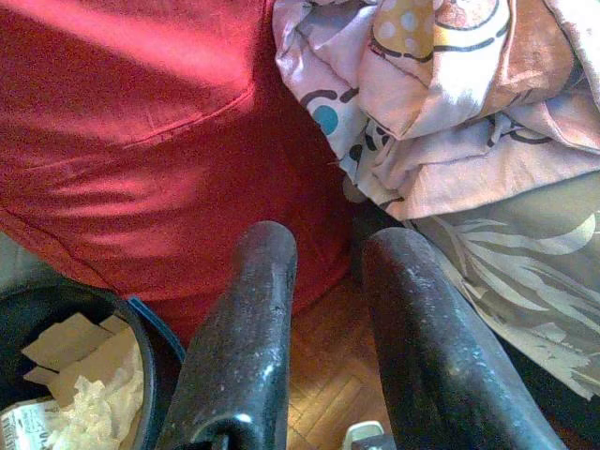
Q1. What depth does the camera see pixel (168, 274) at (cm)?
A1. 43.3 cm

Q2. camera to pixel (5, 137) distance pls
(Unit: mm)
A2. 234 mm

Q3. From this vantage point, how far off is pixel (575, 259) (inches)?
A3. 12.0 in

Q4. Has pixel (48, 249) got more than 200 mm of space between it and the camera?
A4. yep

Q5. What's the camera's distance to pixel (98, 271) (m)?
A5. 0.390 m

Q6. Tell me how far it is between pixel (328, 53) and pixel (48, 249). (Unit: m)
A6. 0.317 m

